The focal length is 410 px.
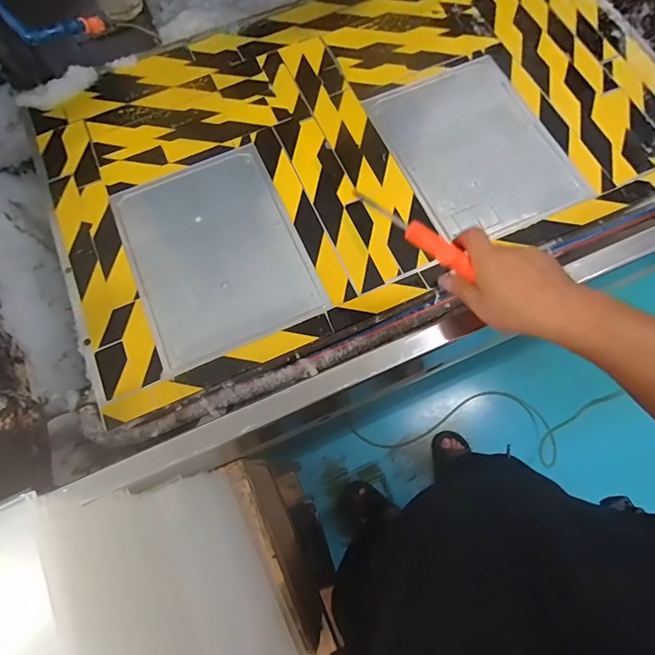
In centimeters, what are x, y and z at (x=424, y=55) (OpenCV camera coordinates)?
(16.3, -45.8, 68.8)

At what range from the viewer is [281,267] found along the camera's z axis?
1.878 ft

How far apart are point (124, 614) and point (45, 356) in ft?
2.107

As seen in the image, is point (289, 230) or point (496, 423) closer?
point (289, 230)

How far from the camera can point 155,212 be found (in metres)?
0.601

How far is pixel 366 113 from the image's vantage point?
25.57 inches

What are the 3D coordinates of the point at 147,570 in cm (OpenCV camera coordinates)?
(-13.6, 18.4, 30.9)

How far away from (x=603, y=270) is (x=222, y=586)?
1.858 feet

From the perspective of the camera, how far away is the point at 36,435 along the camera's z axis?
48.9 cm

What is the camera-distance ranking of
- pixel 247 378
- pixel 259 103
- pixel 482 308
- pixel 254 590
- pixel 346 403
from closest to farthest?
pixel 482 308, pixel 254 590, pixel 247 378, pixel 259 103, pixel 346 403

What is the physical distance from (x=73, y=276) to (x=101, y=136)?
0.793 feet

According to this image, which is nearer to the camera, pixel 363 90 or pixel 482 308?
pixel 482 308

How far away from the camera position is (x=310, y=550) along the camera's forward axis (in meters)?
0.954

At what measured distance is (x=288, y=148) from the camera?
63.5 centimetres

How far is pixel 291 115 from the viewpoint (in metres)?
0.656

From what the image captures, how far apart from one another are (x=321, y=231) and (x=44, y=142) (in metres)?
0.471

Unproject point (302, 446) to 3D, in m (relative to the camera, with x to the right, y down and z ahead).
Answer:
(-0.076, 0.362, 1.240)

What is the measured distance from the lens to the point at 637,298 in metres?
1.458

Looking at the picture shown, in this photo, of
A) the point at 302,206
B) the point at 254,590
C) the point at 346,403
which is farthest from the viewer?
the point at 346,403

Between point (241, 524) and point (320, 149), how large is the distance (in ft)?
1.782

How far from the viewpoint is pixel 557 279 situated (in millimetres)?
355

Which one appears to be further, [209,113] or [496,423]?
[496,423]

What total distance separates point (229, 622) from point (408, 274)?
0.443m
